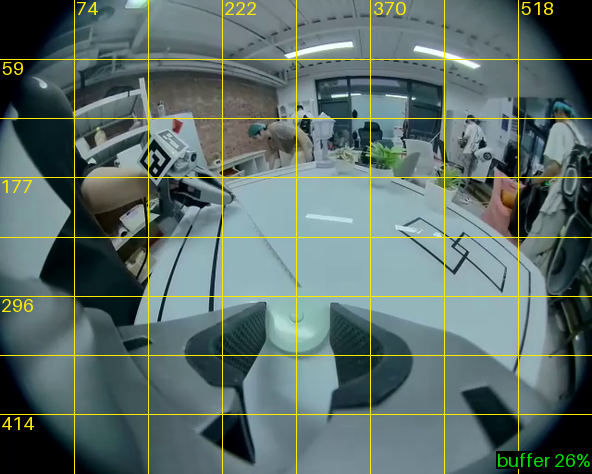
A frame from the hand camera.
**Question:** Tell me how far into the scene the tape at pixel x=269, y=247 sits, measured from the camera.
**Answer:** 18.5 centimeters

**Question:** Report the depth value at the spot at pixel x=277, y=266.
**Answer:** 15.9 centimeters

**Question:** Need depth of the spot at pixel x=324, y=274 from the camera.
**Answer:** 14.3 centimeters

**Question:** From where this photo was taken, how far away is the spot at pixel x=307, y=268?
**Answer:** 15.2 centimeters

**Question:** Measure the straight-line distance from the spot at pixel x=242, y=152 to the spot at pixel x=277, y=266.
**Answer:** 344.9 centimeters

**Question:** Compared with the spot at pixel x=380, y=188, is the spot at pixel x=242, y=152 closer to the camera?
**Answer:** no

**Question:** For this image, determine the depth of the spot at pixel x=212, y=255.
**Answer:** 18.6 centimeters

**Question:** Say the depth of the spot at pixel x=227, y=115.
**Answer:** 210.8 centimeters

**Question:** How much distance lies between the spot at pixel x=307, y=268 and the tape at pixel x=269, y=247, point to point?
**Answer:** 6.2 centimeters

